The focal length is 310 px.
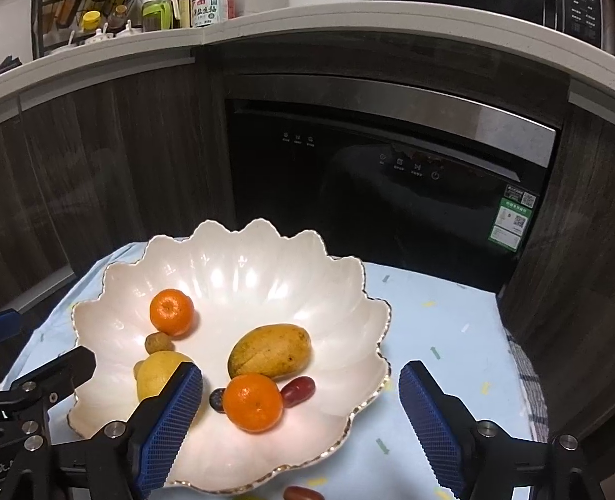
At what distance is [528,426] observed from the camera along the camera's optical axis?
0.641 feet

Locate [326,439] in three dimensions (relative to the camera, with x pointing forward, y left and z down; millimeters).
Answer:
(168, -13, 117)

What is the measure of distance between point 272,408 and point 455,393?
0.168 m

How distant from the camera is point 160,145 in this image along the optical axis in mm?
560

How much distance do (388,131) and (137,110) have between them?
1.472 feet

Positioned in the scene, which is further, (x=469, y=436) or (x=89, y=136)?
(x=89, y=136)

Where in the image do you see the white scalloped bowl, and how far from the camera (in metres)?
[245,266], 0.342 metres

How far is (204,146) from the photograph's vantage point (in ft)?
2.125

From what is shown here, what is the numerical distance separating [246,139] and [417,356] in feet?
1.693

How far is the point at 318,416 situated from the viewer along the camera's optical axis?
21.5 centimetres

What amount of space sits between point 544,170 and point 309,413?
372 mm

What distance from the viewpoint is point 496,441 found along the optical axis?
6.1 cm

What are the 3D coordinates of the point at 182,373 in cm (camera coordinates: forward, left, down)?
(10.0, 4.5, 4.4)

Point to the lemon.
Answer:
(156, 376)

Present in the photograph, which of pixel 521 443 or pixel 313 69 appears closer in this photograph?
pixel 521 443

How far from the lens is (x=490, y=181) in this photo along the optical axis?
345 millimetres

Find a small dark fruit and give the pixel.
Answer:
(217, 399)

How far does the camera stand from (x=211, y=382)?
25.1 cm

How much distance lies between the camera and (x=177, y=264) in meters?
0.327

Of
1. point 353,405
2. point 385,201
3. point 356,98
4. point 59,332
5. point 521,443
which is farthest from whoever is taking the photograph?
point 385,201
